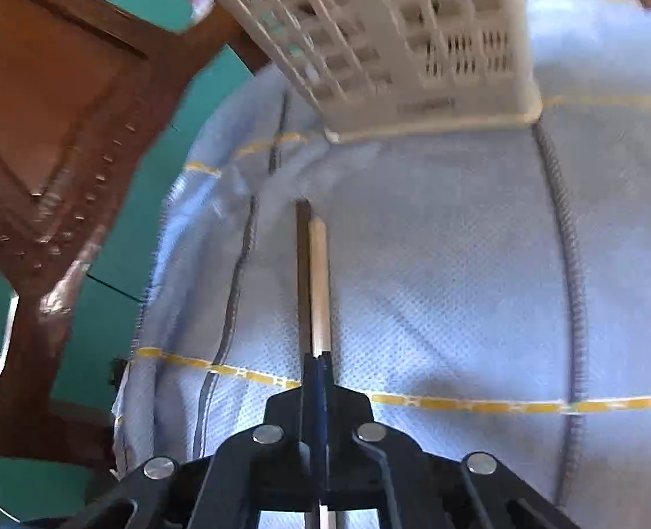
Input: Range to the point at (181, 204)?
Output: Approximately 234 mm.
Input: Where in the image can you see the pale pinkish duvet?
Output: The camera can't see the pale pinkish duvet from here.
Input: Which is closer to where the photo was taken from, the point at (259, 467) or the dark chopstick?
Output: The point at (259, 467).
Input: Point to the cloth, then give the depth in millimetres.
Output: (438, 304), 140 mm
Input: What is the distance between the point at (318, 286) and the basket at (381, 6), measured point to point?
Output: Approximately 134 mm.
Input: i need the depth for the point at (428, 293)
Output: Approximately 144 mm.
